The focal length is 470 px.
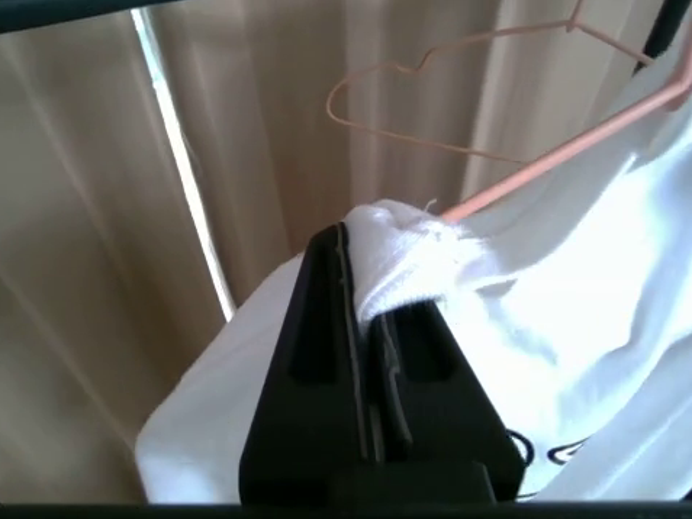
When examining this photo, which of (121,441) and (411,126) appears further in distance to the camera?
(121,441)

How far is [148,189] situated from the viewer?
524 millimetres

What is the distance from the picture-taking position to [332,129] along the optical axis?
581 millimetres

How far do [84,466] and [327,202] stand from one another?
0.634m

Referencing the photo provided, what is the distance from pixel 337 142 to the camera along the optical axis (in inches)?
23.54

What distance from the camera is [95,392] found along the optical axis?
26.94 inches

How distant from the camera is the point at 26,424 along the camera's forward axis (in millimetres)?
652

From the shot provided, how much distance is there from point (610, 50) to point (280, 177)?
1.631ft

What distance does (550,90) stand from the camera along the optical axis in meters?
0.671

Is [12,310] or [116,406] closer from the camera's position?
[12,310]

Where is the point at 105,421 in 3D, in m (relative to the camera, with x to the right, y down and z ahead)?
(-0.401, 0.269, 0.747)

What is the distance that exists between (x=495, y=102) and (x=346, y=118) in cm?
21.4

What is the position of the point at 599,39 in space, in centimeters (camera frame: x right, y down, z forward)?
(33.6, -29.3, 64.2)

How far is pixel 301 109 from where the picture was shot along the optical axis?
542mm

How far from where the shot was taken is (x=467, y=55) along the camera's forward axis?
1.908 feet

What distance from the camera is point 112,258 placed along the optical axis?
572 mm

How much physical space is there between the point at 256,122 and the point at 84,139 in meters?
0.181

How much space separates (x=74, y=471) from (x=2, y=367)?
314mm

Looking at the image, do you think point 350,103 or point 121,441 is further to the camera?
point 121,441

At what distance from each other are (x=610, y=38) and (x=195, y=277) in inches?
25.62

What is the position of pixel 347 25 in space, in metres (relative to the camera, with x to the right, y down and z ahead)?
(0.000, -0.255, 0.509)
